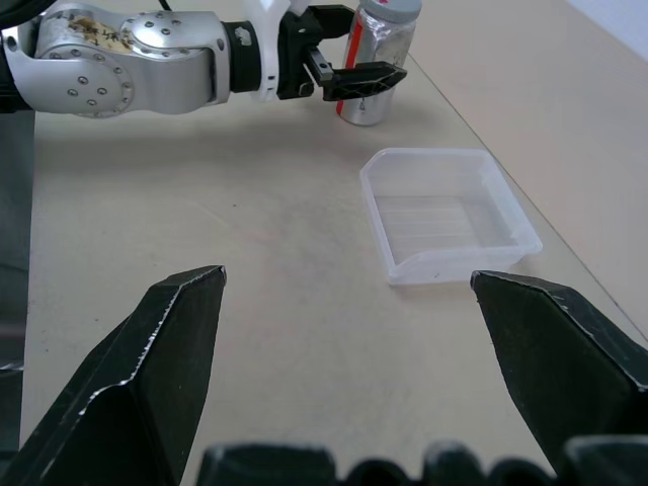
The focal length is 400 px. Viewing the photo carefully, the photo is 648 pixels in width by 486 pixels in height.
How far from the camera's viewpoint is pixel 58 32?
23.8 cm

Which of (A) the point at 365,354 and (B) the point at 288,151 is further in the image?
(B) the point at 288,151

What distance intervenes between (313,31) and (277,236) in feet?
0.502

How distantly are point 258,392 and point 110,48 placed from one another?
226 mm

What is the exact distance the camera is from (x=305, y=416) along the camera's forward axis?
0.711 ft

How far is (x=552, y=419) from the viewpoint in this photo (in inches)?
2.88

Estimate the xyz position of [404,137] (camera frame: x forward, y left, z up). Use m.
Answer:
(0.383, -0.084, 0.103)

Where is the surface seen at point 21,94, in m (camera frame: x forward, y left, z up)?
(0.249, 0.186, 0.094)

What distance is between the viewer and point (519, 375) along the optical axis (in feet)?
0.272

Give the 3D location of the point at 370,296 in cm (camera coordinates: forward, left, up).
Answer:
(27.0, -3.6, -3.5)

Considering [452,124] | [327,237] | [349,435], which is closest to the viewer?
[349,435]

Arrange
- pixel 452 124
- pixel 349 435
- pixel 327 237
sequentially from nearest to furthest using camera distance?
pixel 349 435 < pixel 327 237 < pixel 452 124

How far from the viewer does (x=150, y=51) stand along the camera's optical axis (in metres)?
0.252

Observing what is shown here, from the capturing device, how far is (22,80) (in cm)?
24.3

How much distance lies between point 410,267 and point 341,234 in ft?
0.191

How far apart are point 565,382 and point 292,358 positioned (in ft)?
0.596

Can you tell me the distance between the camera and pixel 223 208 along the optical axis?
0.974 feet

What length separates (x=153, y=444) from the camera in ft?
0.209

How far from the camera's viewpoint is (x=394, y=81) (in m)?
0.328

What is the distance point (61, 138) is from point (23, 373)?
0.189 m

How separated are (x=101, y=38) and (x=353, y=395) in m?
0.265

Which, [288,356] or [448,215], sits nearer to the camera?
[288,356]
